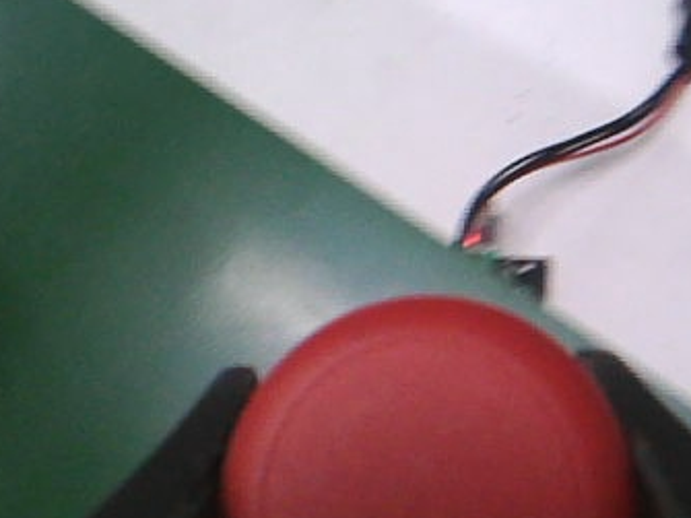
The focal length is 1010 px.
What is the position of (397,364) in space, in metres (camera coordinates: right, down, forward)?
(0.005, 0.009, 0.089)

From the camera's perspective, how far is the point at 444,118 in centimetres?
31.2

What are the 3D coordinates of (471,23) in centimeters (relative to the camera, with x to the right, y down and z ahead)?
(4.0, -7.5, 32.0)

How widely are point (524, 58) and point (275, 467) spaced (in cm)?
24.6

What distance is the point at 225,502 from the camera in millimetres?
91

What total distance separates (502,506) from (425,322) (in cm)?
1.7

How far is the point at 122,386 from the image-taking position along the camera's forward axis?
239mm

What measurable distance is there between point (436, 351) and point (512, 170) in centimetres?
20.0

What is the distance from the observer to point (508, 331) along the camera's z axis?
9.1cm

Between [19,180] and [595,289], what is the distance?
0.16 m

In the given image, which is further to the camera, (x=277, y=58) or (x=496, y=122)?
(x=277, y=58)

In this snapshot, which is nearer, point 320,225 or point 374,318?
point 374,318

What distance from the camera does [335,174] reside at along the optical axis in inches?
9.40

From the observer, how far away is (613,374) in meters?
0.11

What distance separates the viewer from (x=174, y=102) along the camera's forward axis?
25.6 centimetres

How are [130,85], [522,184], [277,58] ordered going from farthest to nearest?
[277,58]
[522,184]
[130,85]

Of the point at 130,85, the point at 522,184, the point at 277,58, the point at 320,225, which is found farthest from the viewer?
the point at 277,58

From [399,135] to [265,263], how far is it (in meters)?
0.09

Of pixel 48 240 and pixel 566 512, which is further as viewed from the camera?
pixel 48 240

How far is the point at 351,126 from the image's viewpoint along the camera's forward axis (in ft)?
1.04

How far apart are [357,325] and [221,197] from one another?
0.16m

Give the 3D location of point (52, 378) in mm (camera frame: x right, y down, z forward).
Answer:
(-67, 27, 244)

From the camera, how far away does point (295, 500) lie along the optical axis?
0.09 metres
